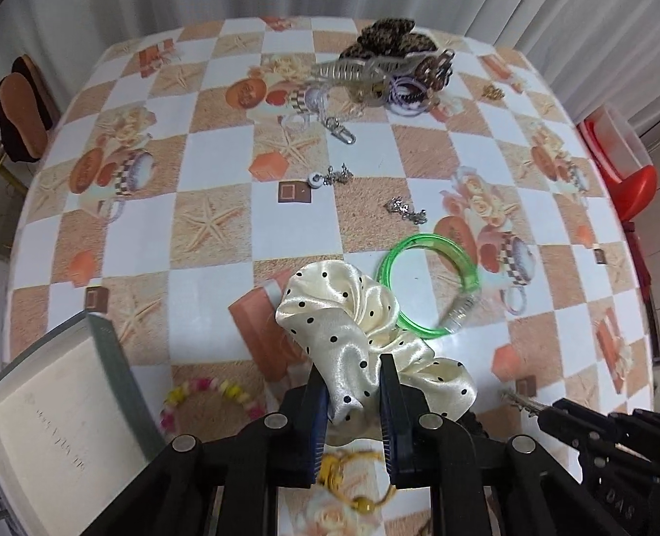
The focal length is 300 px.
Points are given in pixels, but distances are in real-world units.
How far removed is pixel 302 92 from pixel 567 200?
322 millimetres

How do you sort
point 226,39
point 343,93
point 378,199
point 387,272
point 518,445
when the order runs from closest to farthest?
point 518,445 → point 387,272 → point 378,199 → point 343,93 → point 226,39

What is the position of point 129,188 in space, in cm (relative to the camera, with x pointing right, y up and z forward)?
(-17.1, 6.9, 21.1)

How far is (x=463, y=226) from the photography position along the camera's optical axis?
23.5cm

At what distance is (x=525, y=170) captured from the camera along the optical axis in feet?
0.896

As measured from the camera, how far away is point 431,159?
256 millimetres

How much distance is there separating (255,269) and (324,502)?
0.546 feet

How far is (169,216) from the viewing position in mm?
207

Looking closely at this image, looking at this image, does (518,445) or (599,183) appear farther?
(599,183)

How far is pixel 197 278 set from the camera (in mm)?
196

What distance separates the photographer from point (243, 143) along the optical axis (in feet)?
0.776

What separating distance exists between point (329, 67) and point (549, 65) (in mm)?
760

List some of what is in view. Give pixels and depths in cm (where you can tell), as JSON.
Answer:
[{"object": "desk", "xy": [214, 289], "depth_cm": 19.5}, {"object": "green bangle", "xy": [425, 289]}, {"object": "open grey box", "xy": [57, 421]}, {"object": "pink-and-yellow bead bracelet", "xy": [209, 397]}, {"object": "cream polka-dot scrunchie", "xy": [366, 338], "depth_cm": 11.1}]

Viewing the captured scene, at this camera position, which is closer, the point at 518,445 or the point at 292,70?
the point at 518,445

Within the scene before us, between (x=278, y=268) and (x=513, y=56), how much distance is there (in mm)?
551

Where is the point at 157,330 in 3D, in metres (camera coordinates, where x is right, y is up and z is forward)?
(-0.119, -0.041, 0.180)

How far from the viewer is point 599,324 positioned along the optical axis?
22.5 cm

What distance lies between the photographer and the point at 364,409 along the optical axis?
99mm
